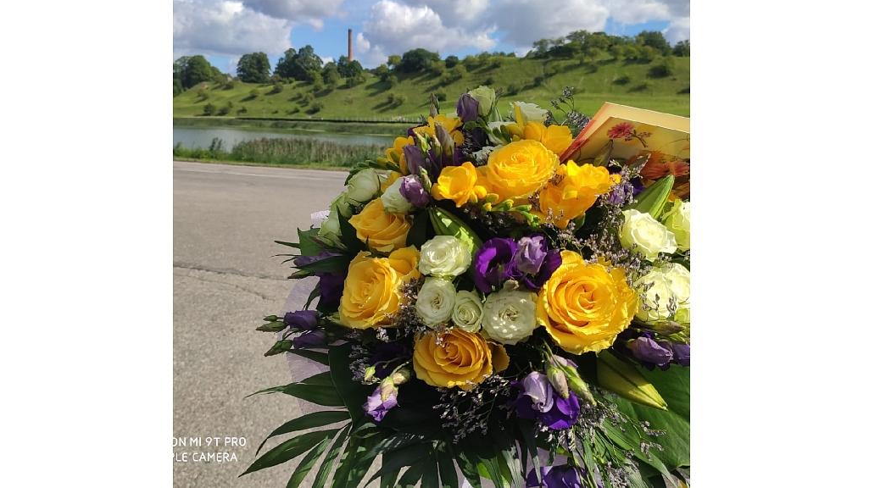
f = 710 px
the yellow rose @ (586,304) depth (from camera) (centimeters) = 53.7
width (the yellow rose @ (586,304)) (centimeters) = 7.5
